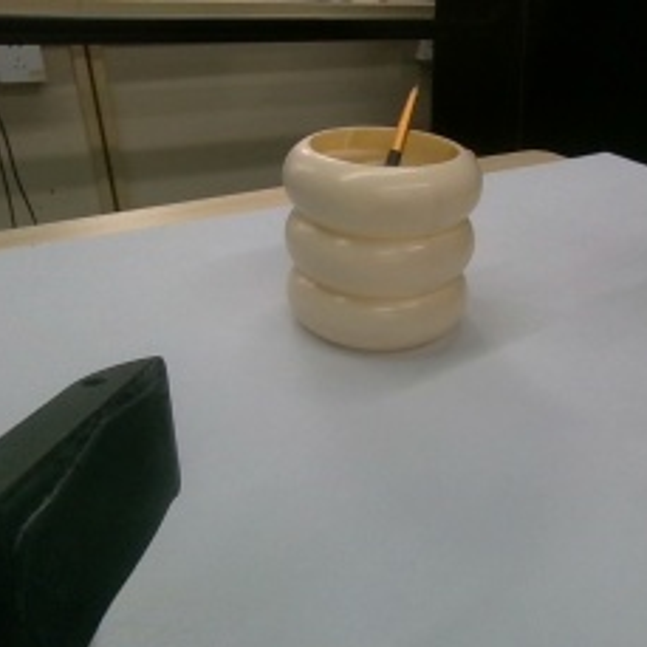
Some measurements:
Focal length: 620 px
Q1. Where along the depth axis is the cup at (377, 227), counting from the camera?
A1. approx. 29 centimeters

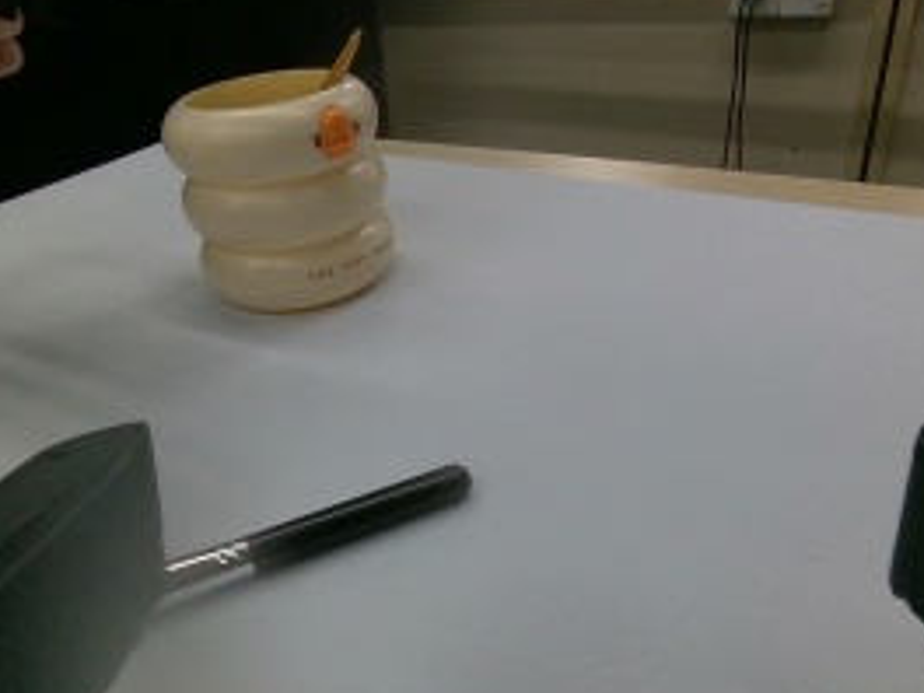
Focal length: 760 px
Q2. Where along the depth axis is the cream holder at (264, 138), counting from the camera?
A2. approx. 33 centimeters

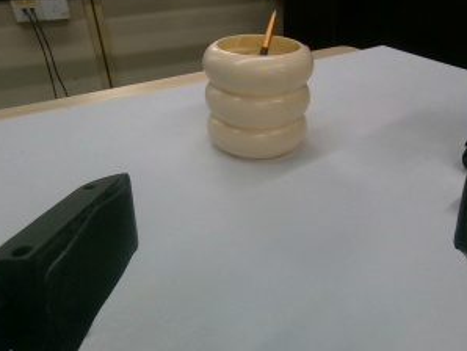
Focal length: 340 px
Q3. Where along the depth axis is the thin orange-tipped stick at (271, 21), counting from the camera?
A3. approx. 34 centimeters

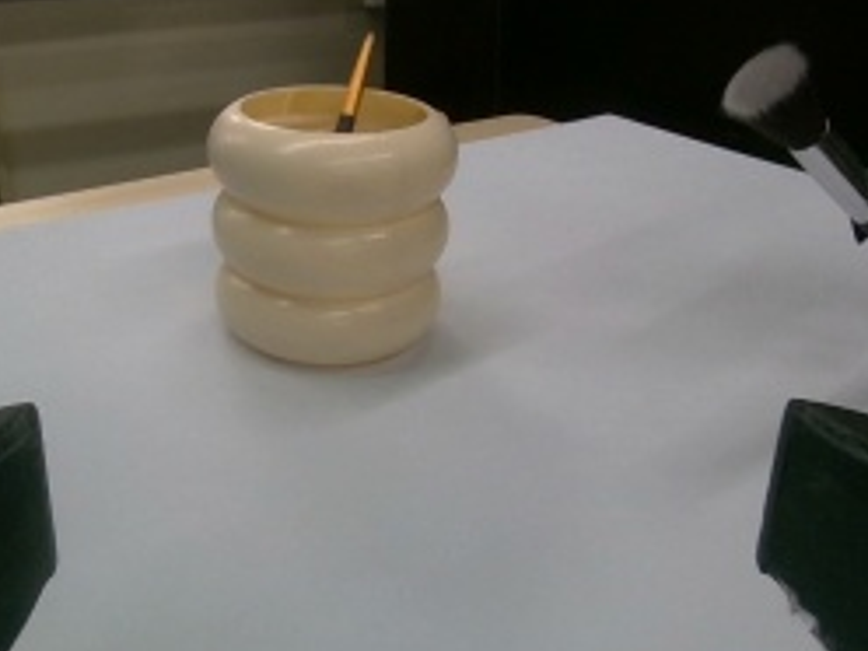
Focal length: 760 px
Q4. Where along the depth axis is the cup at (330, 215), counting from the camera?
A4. approx. 29 centimeters

